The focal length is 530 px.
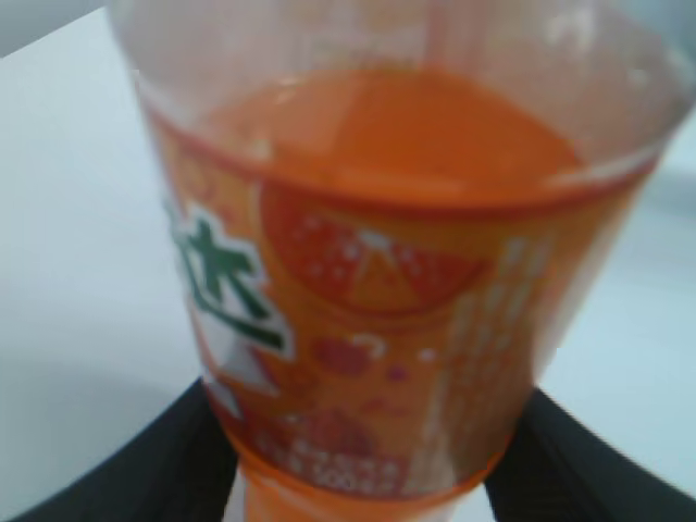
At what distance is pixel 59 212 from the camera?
27.1cm

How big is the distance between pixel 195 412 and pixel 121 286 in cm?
17.1

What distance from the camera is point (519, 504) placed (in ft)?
0.32

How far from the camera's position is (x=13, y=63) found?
361 mm

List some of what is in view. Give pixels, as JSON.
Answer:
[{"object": "bottle", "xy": [381, 295]}]

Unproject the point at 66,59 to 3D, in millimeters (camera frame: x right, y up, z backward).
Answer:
(-199, 131, -376)

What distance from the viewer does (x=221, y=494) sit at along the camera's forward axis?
10.3 centimetres

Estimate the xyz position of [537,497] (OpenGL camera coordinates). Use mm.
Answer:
(31, -41, -89)

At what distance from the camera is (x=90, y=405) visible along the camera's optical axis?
0.669ft

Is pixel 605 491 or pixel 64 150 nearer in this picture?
pixel 605 491

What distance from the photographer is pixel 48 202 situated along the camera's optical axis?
0.903 feet

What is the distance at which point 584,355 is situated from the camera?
23.8 cm

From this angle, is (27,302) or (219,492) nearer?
(219,492)

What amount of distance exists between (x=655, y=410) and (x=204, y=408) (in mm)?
202

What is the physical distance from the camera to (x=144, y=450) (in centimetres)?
8.2

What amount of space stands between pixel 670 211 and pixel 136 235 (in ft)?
1.00

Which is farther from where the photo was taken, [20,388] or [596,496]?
[20,388]

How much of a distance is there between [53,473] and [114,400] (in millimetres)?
31
